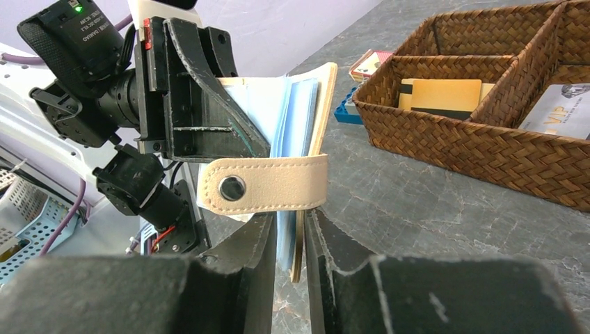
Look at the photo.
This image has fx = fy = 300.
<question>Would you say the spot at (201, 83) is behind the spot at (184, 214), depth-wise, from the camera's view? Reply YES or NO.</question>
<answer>NO</answer>
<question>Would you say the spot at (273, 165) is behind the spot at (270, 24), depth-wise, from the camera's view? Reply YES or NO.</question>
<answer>NO</answer>
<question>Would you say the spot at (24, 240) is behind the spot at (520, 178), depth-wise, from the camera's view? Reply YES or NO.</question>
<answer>YES</answer>
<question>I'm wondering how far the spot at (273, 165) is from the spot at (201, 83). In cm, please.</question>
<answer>Taking depth into account, the spot at (201, 83) and the spot at (273, 165) are 10.8 cm apart.</answer>
